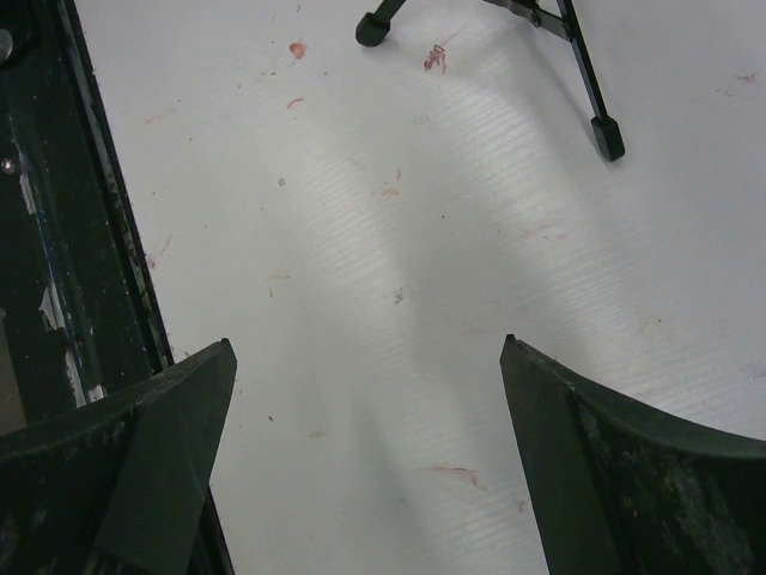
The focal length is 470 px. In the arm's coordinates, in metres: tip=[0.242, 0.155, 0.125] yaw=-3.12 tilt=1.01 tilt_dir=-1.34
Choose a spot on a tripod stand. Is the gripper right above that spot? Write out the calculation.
Tripod stand: at (374, 26)
Going straight down, the gripper lands at: (439, 346)
Error right in the image ≈ -0.029 m
Error up in the image ≈ 0.179 m
Image right, in the arm's axes = (cos(yaw), sin(yaw)) = (cos(-3.12), sin(-3.12)) = (-1.000, -0.022)
Image up, in the arm's axes = (-sin(yaw), cos(yaw)) = (0.022, -1.000)
Move = error right · image right + error up · image up = -0.029 · (-1.000, -0.022) + 0.179 · (0.022, -1.000) = (0.033, -0.178) m
Target = tip + move = (0.242, 0.155) + (0.033, -0.178) = (0.275, -0.023) m
Length of the move = √(0.033² + (-0.178)²) = 0.181 m
Lined up (within 0.02 m)? 0.181 ≥ 0.02, so no
